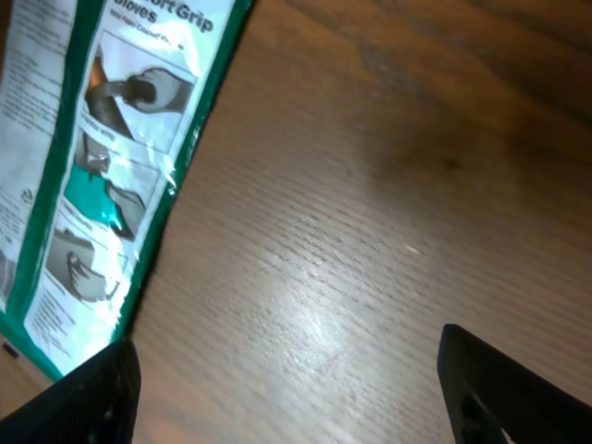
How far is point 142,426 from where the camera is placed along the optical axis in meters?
0.237

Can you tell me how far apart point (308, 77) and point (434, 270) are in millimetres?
92

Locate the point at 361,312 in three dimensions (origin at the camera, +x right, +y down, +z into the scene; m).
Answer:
(0.028, 0.038, 0.171)

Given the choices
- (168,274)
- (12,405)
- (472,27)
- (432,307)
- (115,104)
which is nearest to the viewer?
(472,27)

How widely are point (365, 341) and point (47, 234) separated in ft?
0.589

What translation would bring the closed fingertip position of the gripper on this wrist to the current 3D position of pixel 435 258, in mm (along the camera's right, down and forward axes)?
(58, -20, 62)

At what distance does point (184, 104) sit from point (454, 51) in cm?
10.9

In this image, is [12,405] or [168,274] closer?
[168,274]

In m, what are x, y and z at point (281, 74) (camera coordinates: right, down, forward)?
(-0.006, -0.062, 0.167)

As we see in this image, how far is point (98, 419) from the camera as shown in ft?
0.247

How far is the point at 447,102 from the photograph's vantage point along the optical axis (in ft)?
0.477

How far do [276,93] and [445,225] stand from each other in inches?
3.42

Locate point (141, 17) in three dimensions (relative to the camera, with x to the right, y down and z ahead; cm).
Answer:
(-6.7, -8.8, 16.8)

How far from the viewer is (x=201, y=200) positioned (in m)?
0.193

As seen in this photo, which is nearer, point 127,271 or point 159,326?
point 127,271

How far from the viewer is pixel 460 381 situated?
0.283 ft

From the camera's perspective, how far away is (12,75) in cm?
21.5

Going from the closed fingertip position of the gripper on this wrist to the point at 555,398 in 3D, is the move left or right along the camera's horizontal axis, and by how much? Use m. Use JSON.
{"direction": "right", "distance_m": 0.045}

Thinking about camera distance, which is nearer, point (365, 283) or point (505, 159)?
point (505, 159)

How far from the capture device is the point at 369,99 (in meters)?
0.155

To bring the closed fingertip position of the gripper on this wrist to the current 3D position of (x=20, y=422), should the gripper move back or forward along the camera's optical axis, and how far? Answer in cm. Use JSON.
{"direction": "back", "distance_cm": 3.6}

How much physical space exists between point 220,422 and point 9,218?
17.3 centimetres

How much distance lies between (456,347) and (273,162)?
4.39 inches

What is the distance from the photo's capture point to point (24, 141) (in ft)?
0.725

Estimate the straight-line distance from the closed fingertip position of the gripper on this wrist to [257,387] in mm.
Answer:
116

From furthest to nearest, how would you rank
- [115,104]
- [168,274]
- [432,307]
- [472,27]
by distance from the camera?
1. [168,274]
2. [115,104]
3. [432,307]
4. [472,27]

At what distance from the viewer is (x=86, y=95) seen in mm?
187
